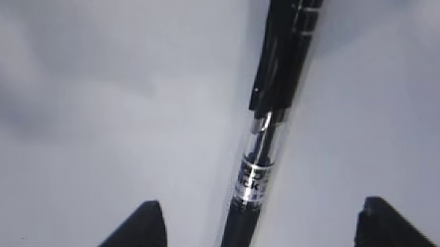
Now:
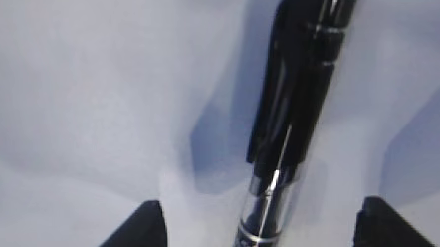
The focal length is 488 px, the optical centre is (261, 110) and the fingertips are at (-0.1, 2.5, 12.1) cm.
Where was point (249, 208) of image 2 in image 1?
[250, 145]
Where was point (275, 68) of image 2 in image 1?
[270, 40]
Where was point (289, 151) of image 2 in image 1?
[279, 99]
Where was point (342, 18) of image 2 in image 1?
[317, 1]
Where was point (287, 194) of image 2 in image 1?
[278, 132]
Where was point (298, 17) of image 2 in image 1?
[285, 1]
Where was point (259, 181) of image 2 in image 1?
[257, 122]
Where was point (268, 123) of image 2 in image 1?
[264, 77]
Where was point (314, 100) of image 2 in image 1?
[295, 60]
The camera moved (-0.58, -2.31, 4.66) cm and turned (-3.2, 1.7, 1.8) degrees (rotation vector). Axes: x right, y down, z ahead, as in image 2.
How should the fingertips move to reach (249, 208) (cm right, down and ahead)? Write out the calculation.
In image 1: (250, 145)
Lens distortion: small
Without the rotation = (250, 145) rotated by (3.2, -1.7, -1.8) degrees = (236, 118)
Parallax in y = 118 − 208 = -90 px
Pixels from centre = 118 − 110 = 8 px
Depth = (focal length × move down − pixels from centre × move ahead) / parallax = (488 × (-2.31) − 8 × 4.66) / (-90) = (-1127.28 − 37.28) / (-90) = -1164.56 / (-90) = 12.9 cm
Right of the camera = (x − centre x) × depth / focal length = (249 − 261) × 12.9 / 488 = -0.3 cm
Down from the camera = (y − centre y) × depth / focal length = (208 − 110) × 12.9 / 488 = 2.6 cm
From the fingertips = (right, down, depth) − fingertips = (-0.3, 2.6, 12.9) − (-0.1, 2.5, 12.1) = (-0.2, 0.1, 0.8) cm
Would closing now pinch that exact spot? maybe
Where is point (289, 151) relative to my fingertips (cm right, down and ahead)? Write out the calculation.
In image 1: (279, 99)
Lens distortion: small
Without the rotation = (279, 99) rotated by (3.2, -1.7, -1.8) degrees = (264, 71)
Parallax in y = 71 − 151 = -80 px
Pixels from centre = 71 − 110 = -39 px
Depth = (focal length × move down − pixels from centre × move ahead) / parallax = (488 × (-2.31) − (-39) × 4.66) / (-80) = (-1127.28 − (-181.74)) / (-80) = -945.54 / (-80) = 11.8 cm
Right of the camera = (x − centre x) × depth / focal length = (289 − 261) × 11.8 / 488 = 0.7 cm
Down from the camera = (y − centre y) × depth / focal length = (151 − 110) × 11.8 / 488 = 1.0 cm
From the fingertips = (right, down, depth) − fingertips = (0.7, 1.0, 11.8) − (-0.1, 2.5, 12.1) = (0.8, -1.5, -0.3) cm
Would closing now pinch that exact spot? maybe
